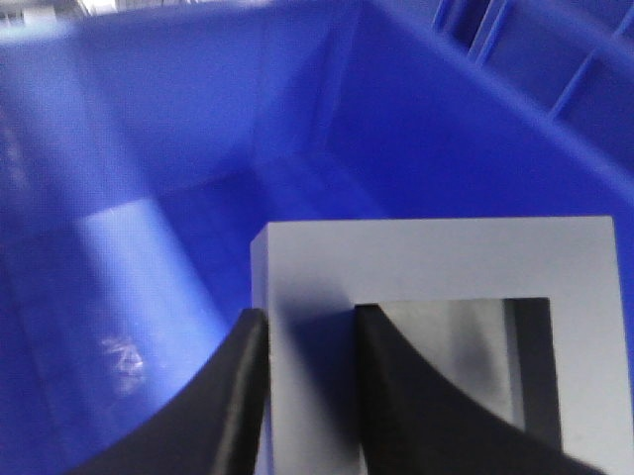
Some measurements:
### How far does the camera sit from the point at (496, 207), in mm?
348

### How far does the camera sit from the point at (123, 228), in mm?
394

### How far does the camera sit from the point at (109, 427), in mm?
300

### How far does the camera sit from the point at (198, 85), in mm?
365

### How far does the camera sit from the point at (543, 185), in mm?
312

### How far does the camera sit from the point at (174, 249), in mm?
390

